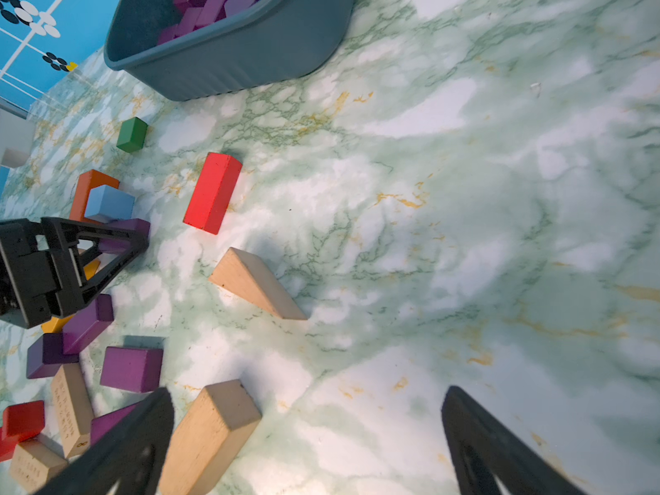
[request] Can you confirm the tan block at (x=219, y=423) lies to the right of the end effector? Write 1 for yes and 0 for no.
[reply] 0
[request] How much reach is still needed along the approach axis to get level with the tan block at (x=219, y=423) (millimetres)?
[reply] About 30 millimetres.
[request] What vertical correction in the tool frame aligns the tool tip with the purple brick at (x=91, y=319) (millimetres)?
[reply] Down by 87 millimetres.
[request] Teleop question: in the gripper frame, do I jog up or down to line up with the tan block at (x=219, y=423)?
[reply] Down.
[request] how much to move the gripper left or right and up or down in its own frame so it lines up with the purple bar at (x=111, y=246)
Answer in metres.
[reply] Left by 0.18 metres and down by 0.03 metres.
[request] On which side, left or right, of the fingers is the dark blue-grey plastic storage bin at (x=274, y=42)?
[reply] Left.
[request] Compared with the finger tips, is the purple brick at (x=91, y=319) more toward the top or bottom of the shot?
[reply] Top.
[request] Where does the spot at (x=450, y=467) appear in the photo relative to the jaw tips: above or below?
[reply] Below.
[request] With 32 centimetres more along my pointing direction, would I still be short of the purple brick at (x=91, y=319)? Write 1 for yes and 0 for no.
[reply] 0
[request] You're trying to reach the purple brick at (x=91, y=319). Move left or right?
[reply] Left.
